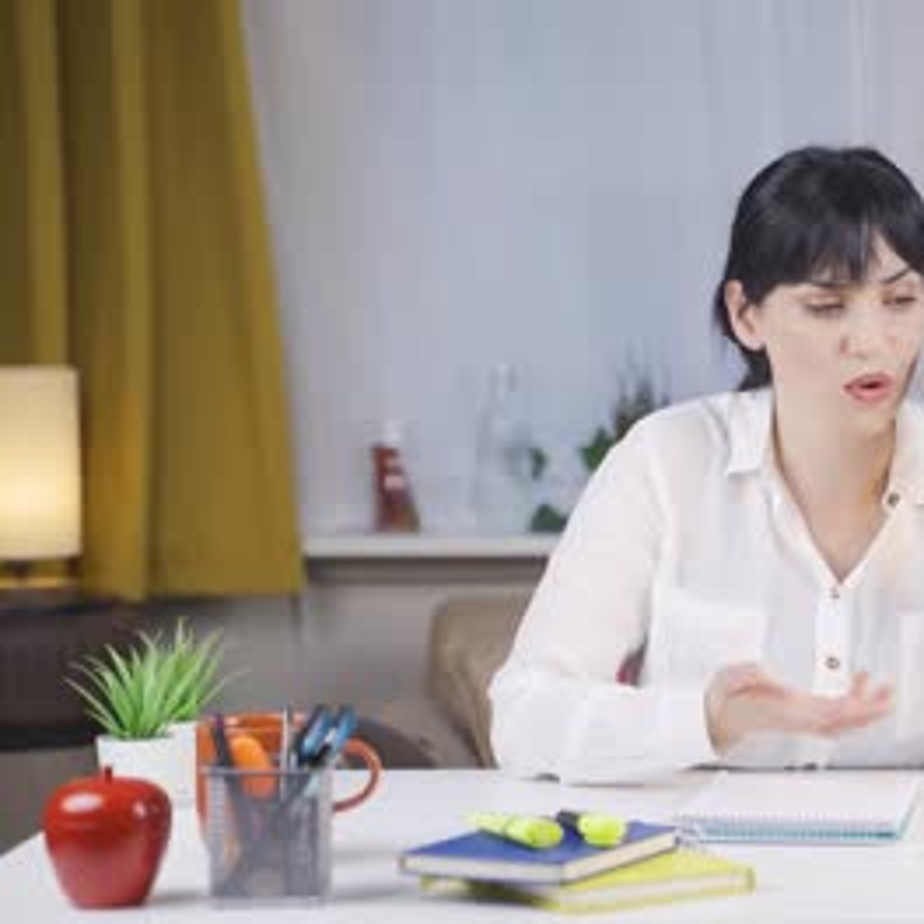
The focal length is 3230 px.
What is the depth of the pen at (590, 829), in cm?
209.9
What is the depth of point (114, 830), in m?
2.030
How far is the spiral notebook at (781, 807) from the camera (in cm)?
226.8
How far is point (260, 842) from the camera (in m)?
2.045
